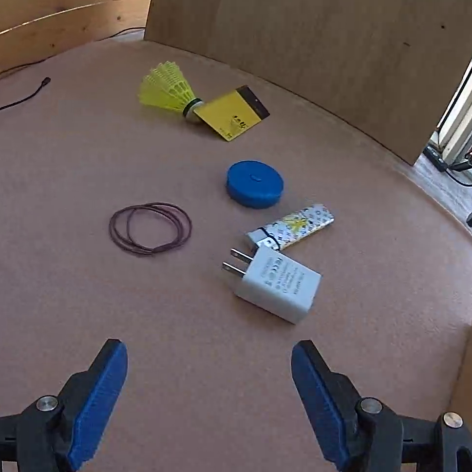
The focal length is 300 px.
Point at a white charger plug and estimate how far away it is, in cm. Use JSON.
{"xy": [275, 283], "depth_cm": 18.2}
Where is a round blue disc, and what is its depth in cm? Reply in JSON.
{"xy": [254, 184], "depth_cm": 24.1}
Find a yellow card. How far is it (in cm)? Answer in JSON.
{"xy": [235, 111], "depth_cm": 30.2}
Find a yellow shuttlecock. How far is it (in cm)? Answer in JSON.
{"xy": [164, 87], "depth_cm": 27.9}
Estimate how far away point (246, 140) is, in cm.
29.5
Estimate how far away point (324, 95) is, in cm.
35.5
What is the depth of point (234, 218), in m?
0.235
